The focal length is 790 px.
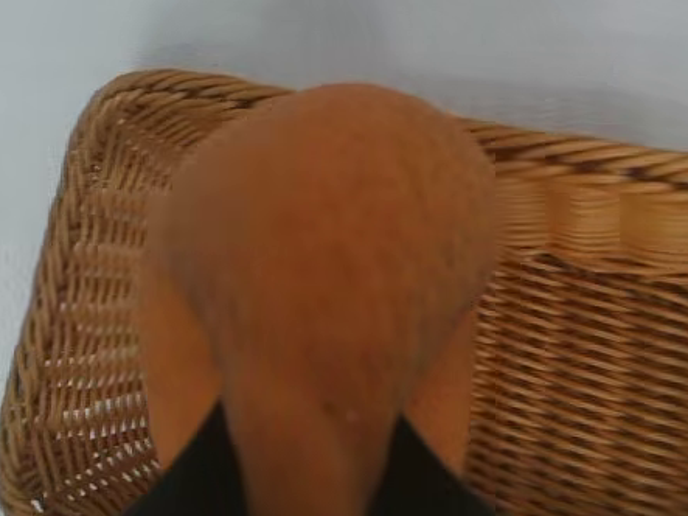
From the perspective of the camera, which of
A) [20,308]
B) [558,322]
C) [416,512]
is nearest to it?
[416,512]

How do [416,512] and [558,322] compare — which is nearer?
[416,512]

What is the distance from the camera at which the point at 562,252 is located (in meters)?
0.293

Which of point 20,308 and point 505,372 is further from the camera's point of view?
point 20,308

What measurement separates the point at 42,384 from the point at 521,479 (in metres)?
0.186

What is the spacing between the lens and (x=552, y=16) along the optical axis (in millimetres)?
321

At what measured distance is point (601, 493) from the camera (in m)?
0.293

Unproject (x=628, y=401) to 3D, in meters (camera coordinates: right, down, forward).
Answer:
(0.100, 0.050, 0.293)

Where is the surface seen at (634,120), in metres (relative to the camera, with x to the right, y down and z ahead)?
(0.109, -0.052, 0.305)

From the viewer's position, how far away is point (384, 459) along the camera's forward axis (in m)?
0.090

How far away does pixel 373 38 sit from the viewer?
1.149ft

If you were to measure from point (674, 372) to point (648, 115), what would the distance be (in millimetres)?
94

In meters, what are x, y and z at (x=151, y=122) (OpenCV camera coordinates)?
(-0.077, -0.054, 0.312)

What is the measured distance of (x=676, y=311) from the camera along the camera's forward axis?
0.948 feet

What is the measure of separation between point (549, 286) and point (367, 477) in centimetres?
23.2

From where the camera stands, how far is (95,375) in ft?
1.089

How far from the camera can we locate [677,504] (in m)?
0.284

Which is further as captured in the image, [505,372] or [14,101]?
[14,101]

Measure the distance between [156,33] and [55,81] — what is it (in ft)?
0.222

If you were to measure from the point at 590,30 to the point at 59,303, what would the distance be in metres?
0.235

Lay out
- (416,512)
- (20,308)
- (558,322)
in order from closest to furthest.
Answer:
(416,512), (558,322), (20,308)

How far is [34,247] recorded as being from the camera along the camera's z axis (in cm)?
41.3

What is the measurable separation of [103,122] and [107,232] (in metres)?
0.046
